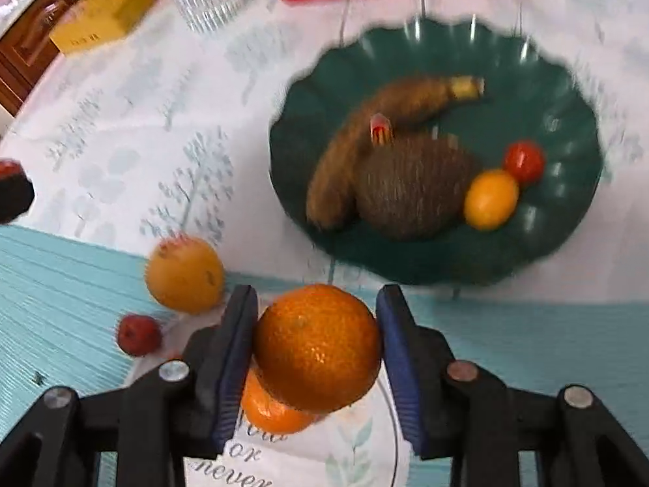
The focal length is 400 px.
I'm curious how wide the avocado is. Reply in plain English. Maybe 6.4 cm.
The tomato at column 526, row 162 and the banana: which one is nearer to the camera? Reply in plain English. The tomato is nearer the lens.
